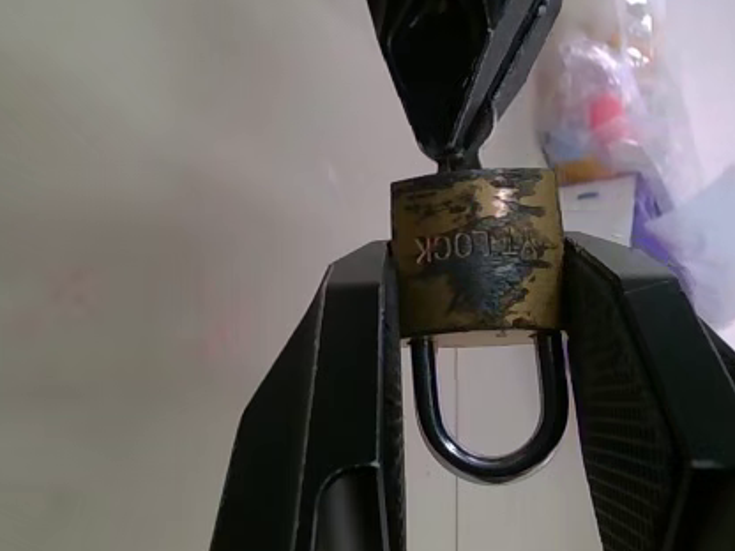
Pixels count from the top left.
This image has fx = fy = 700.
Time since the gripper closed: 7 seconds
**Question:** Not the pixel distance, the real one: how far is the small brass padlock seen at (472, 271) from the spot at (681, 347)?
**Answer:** About 3.0 cm

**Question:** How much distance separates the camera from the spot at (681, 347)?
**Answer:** About 6.7 cm

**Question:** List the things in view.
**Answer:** Padlock, black gripper jaws, black pointed tool, clear plastic bags, pale surface

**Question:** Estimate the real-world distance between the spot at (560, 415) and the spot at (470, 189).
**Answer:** About 3.1 cm

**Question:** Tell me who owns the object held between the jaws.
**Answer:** I can't tell who owns it from the photo.

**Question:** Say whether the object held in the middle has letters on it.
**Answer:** Yes, it does.

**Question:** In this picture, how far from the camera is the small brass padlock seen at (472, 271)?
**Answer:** About 9.1 cm

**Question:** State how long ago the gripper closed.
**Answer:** 7 seconds

